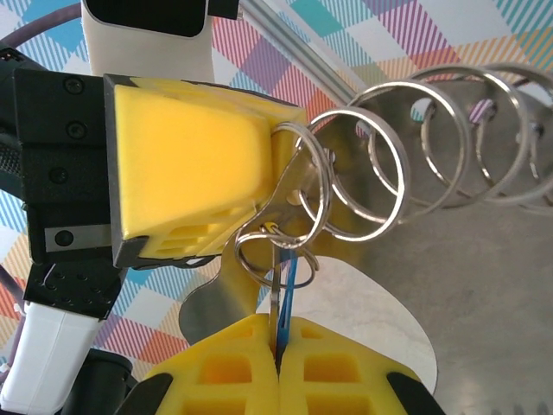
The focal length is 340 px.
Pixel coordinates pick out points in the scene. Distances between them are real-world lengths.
The Euclidean distance from the spot at pixel (267, 17) to the spot at pixel (142, 141) measures 28.9in.
Weighing the spot at pixel (46, 318) against the spot at pixel (168, 194) for camera distance, the nearer is the spot at pixel (168, 194).
The spot at pixel (136, 283) sits 30.1in from the camera.
The image puts the spot at pixel (16, 363) at a depth of 10.9in.
In this image, the spot at pixel (123, 346) is behind the spot at pixel (142, 141) by roughly 28.5in.
The estimated distance from the spot at pixel (136, 283) to the spot at pixel (16, 363) is 19.6in.
The 3D distance between the spot at pixel (46, 318) and the spot at pixel (168, 194) comes to 9.5in.
The spot at pixel (267, 17) lies at roughly 27.5in from the camera.
